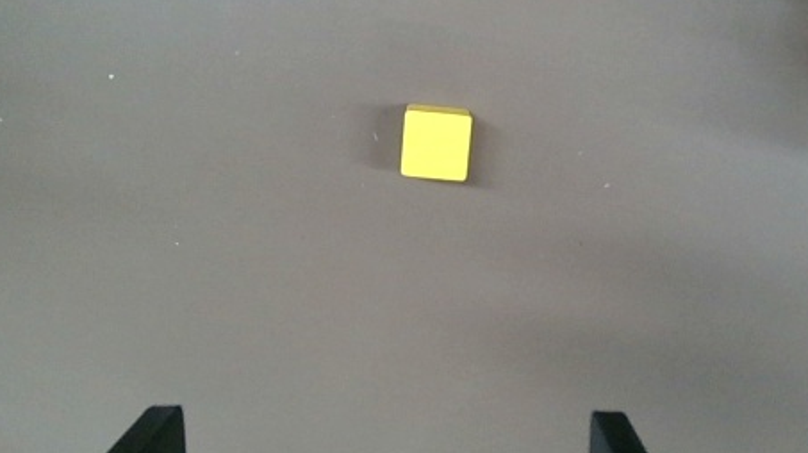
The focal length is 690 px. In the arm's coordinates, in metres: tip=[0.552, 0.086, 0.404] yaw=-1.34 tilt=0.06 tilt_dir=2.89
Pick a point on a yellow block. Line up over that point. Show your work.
Yellow block: at (437, 131)
Spot straight below the gripper: (435, 171)
Error right in the picture ≈ 0.002 m
Error up in the picture ≈ 0.031 m
Picture right, in the arm's axes = (cos(yaw), sin(yaw)) = (cos(-1.34), sin(-1.34)) = (0.229, -0.973)
Picture up, in the arm's axes = (-sin(yaw), cos(yaw)) = (0.973, 0.229)
Move = error right × picture right + error up × picture up = 0.002 × (0.229, -0.973) + 0.031 × (0.973, 0.229) = (0.031, 0.005) m
New position = tip + move = (0.552, 0.086) + (0.031, 0.005) = (0.583, 0.091) m
Distance to move = √(0.031² + 0.005²) = 0.031 m
Lined up to begin with (within 0.02 m)? 0.031 ≥ 0.02, so no
